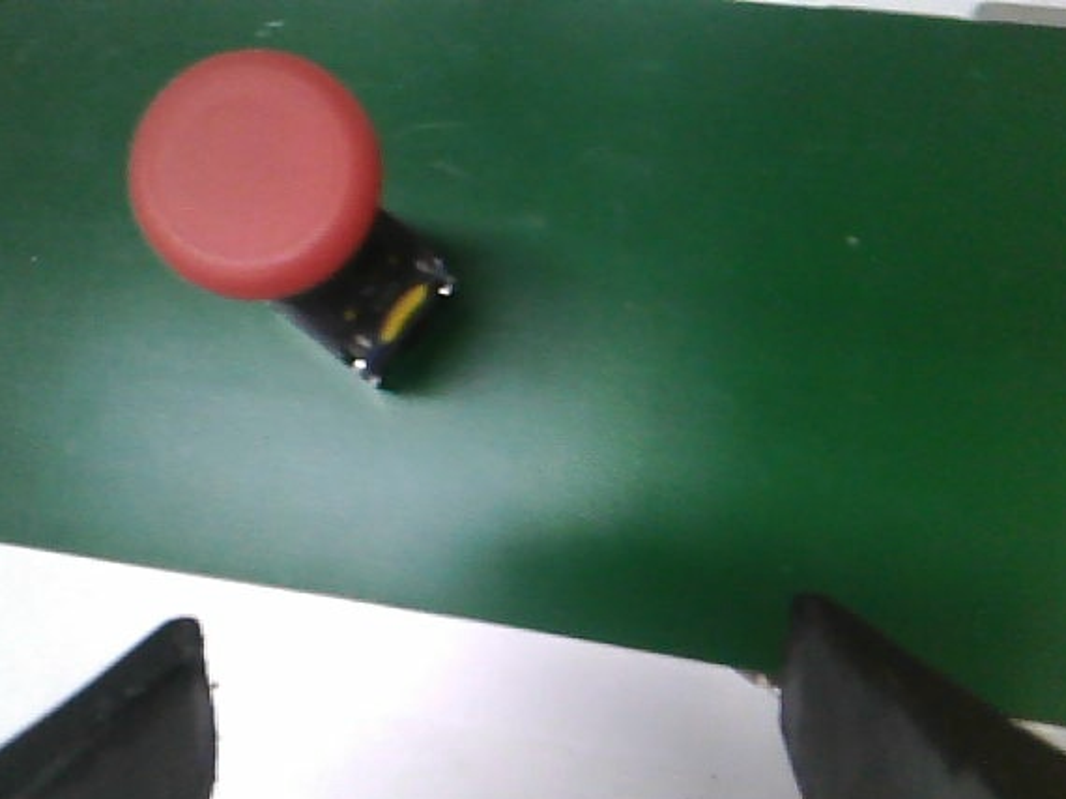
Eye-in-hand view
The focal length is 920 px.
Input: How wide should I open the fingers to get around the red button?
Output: 0.035 m.
